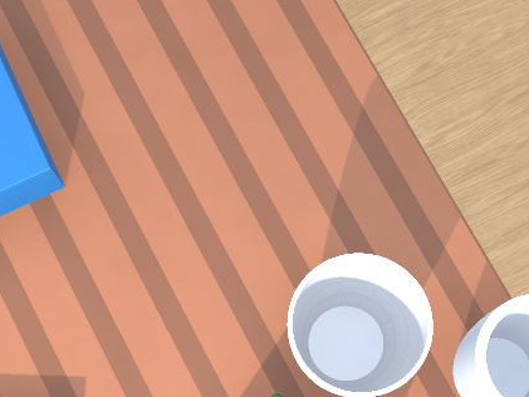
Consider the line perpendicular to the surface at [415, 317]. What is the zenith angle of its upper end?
Approximately 84°
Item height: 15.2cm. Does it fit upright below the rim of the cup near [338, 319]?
No
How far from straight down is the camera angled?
Approximately 16°
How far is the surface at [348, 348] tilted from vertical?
Approximately 90°
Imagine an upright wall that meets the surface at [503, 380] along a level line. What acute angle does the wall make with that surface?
Approximately 90°
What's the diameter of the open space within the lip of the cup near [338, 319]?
Approximately 5.9cm
